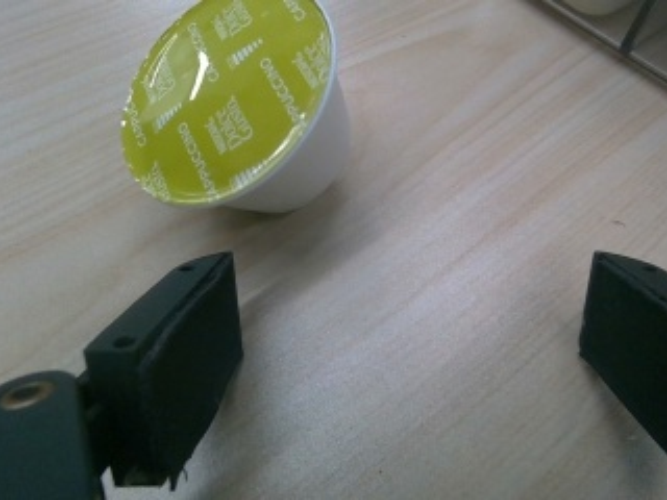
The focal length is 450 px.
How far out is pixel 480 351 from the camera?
4.07 inches

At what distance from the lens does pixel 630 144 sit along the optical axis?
13.0 cm

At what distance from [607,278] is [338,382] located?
60 millimetres

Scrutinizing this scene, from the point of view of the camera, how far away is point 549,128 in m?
0.13

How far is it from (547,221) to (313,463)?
0.09 m

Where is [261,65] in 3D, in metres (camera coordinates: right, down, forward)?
(-0.015, -0.039, 0.096)

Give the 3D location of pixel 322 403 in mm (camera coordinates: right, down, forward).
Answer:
(-2, 34, 101)

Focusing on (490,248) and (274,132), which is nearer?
(274,132)

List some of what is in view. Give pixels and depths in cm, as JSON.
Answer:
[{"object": "small coffee pod", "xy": [240, 107], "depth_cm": 9.5}]

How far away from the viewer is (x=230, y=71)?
9.8 centimetres

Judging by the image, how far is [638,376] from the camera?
72mm

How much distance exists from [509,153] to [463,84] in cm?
3.1

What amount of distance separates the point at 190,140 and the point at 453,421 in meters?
0.08

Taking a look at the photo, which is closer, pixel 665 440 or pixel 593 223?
pixel 665 440

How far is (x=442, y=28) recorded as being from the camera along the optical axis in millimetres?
159

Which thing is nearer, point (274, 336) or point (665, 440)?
point (665, 440)

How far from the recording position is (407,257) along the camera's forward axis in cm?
11.6

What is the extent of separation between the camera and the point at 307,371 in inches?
4.10
